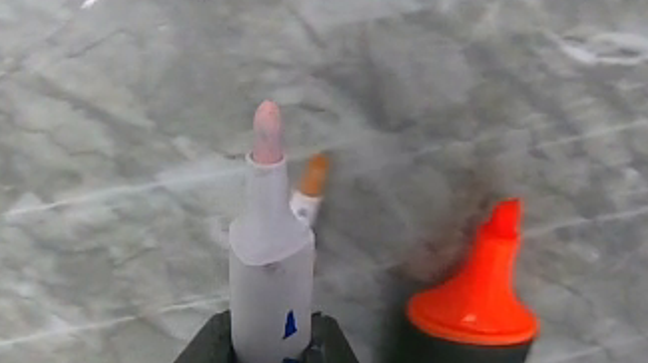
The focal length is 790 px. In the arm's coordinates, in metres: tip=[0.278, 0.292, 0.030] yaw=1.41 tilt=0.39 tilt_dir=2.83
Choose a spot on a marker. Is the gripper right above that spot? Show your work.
Marker: at (274, 246)
Going straight down, the gripper lands at: (272, 334)
Offset right in the image ≈ 0.001 m
Offset up in the image ≈ 0.031 m
Image right, in the arm's axes = (cos(yaw), sin(yaw)) = (cos(1.41), sin(1.41)) = (0.160, 0.987)
Image up, in the arm's axes = (-sin(yaw), cos(yaw)) = (-0.987, 0.160)
Move = offset right · image right + offset up · image up = 0.001 · (0.160, 0.987) + 0.031 · (-0.987, 0.160) = (-0.030, 0.006) m
Goal = tip + move = (0.278, 0.292) + (-0.030, 0.006) = (0.248, 0.298) m
Distance to move = √((-0.030)² + 0.006²) = 0.031 m
Lined up (within 0.02 m)? 0.031 ≥ 0.02, so no
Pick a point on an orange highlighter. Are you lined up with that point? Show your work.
Orange highlighter: at (469, 332)
Going straight down, the gripper lands at: (272, 334)
Offset right in the image ≈ 0.039 m
Offset up in the image ≈ -0.003 m
Image right, in the arm's axes = (cos(yaw), sin(yaw)) = (cos(1.41), sin(1.41)) = (0.160, 0.987)
Image up, in the arm's axes = (-sin(yaw), cos(yaw)) = (-0.987, 0.160)
Move = offset right · image right + offset up · image up = 0.039 · (0.160, 0.987) + (-0.003) · (-0.987, 0.160) = (0.009, 0.038) m
Goal = tip + move = (0.278, 0.292) + (0.009, 0.038) = (0.287, 0.330) m
Distance to move = √(0.009² + 0.038²) = 0.039 m
Lined up (within 0.02 m)? 0.039 ≥ 0.02, so no
